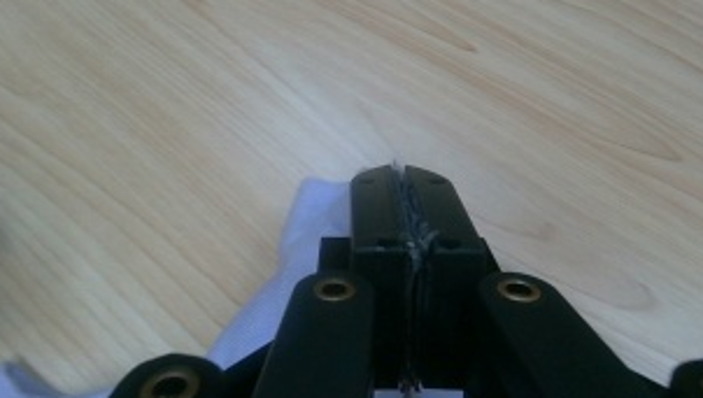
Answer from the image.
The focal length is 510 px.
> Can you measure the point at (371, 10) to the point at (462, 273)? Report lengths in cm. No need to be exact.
20cm
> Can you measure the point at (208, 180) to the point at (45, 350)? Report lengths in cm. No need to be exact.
9cm
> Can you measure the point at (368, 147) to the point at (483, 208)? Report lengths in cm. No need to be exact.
5cm
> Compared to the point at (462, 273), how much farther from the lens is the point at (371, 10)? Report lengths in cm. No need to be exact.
17cm
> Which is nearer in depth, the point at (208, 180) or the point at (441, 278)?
The point at (441, 278)
